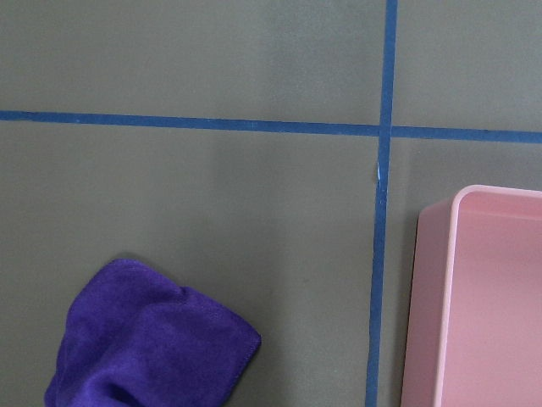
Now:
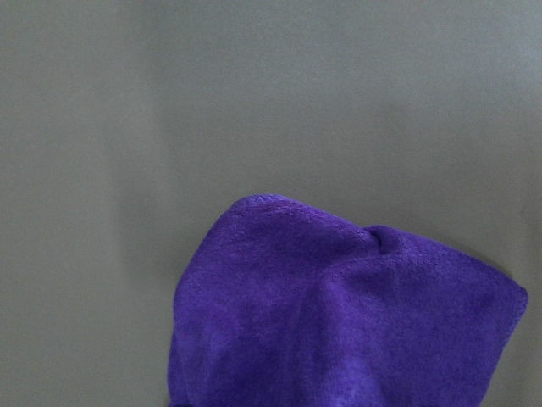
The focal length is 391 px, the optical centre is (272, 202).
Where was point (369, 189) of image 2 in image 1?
[189, 265]
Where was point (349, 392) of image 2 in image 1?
[122, 364]
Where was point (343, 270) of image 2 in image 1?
[154, 308]
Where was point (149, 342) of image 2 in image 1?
[54, 332]
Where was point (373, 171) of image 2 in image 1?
[192, 255]
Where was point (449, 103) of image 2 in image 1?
[238, 225]
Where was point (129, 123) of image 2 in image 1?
[67, 207]
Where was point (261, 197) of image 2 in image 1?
[125, 260]
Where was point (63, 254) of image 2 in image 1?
[17, 273]
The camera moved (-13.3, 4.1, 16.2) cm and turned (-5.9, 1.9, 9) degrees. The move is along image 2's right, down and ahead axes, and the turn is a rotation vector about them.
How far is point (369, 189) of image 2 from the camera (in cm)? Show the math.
In image 1: (189, 265)
Lens distortion: small
Corrected for the turn = (189, 265) rotated by (5.9, -1.9, -9) degrees = (184, 238)
Shift in x = 184 - 369 = -185 px
Pixels from centre = 184 - 272 = -88 px
Depth = (focal length * move right - pixels from centre * move ahead) / shift = (391 * (-13.3) - (-88) * 16.2) / (-185) = (-5200.3 - (-1425.6)) / (-185) = -3774.7 / (-185) = 20.4 cm
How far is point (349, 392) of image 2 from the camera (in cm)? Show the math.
In image 1: (122, 364)
Lens distortion: small
Corrected for the turn = (122, 364) rotated by (5.9, -1.9, -9) degrees = (137, 342)
Shift in x = 137 - 349 = -212 px
Pixels from centre = 137 - 272 = -135 px
Depth = (focal length * move right - pixels from centre * move ahead) / shift = (391 * (-13.3) - (-135) * 16.2) / (-212) = (-5200.3 - (-2187)) / (-212) = -3013.3 / (-212) = 14.2 cm
